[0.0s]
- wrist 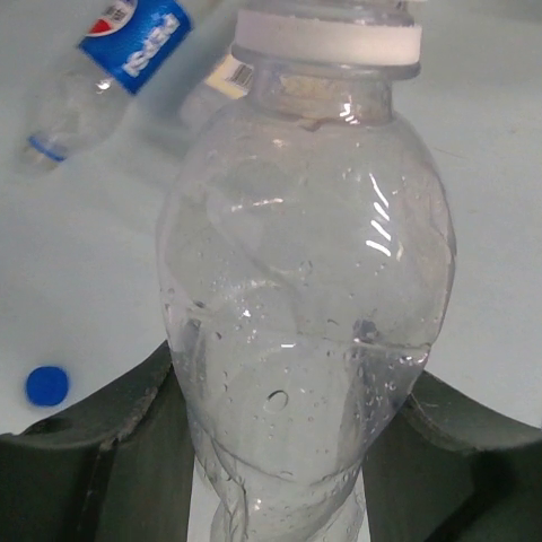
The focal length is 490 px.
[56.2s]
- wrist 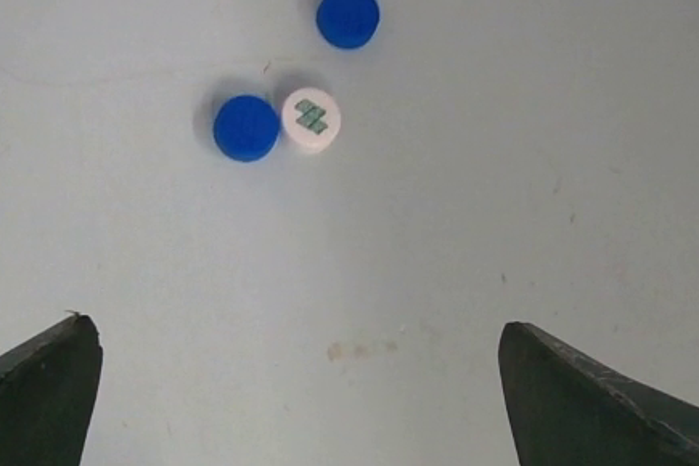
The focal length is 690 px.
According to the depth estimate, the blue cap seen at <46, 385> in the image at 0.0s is 14 inches from the camera.
